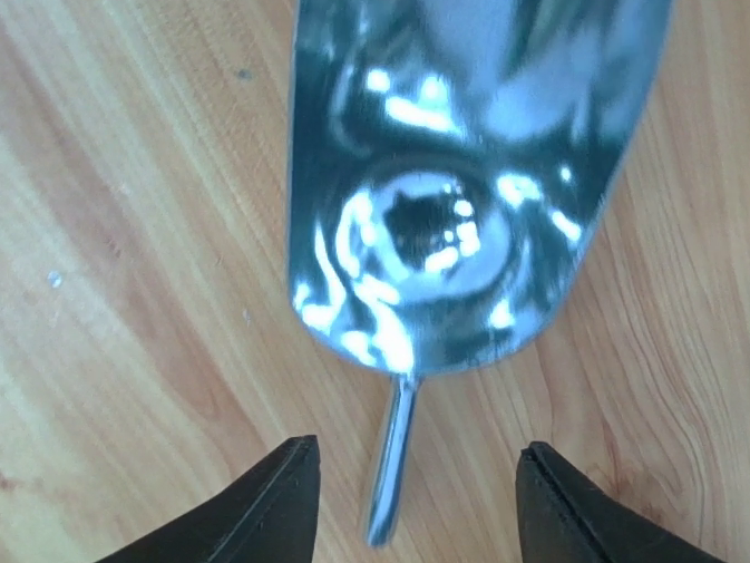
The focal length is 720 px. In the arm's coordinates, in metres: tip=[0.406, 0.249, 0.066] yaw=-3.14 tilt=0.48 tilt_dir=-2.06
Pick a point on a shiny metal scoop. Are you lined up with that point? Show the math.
Shiny metal scoop: pixel (466, 159)
Where the gripper would land: (370, 354)
Error right in the image ≈ 0.016 m
Error up in the image ≈ 0.055 m
Image right, in the arm's axes = (cos(yaw), sin(yaw)) = (cos(-3.14), sin(-3.14)) = (-1.000, -0.002)
Image up, in the arm's axes = (-sin(yaw), cos(yaw)) = (0.002, -1.000)
Move = error right × image right + error up × image up = 0.016 × (-1.000, -0.002) + 0.055 × (0.002, -1.000) = (-0.016, -0.055) m
Goal = tip + move = (0.406, 0.249) + (-0.016, -0.055) = (0.390, 0.194) m
Length of the move = √((-0.016)² + (-0.055)²) = 0.057 m
Lined up (within 0.02 m)? 0.057 ≥ 0.02, so no
